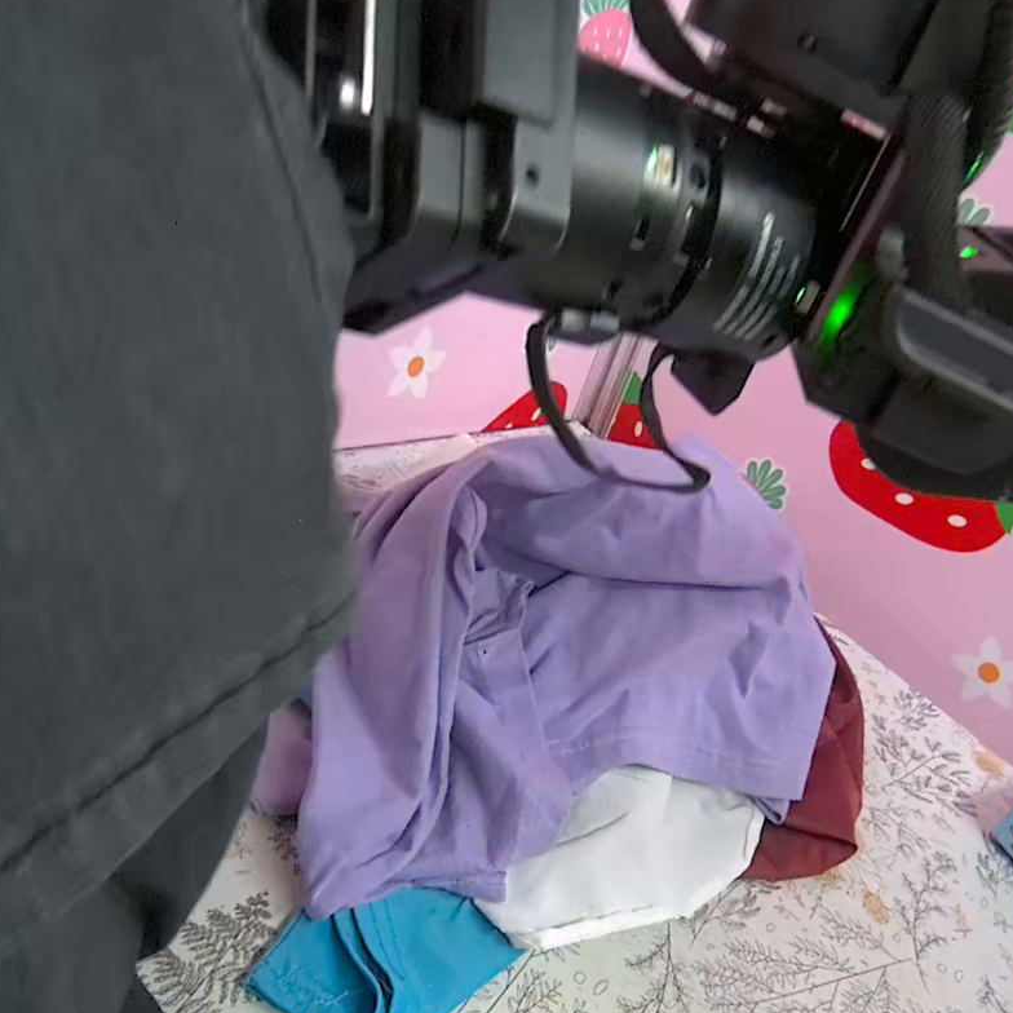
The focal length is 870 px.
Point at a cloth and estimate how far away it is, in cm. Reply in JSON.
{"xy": [589, 627], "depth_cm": 46.2}
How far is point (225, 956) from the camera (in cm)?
36.4
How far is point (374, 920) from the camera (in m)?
0.384
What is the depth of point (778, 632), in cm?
50.1
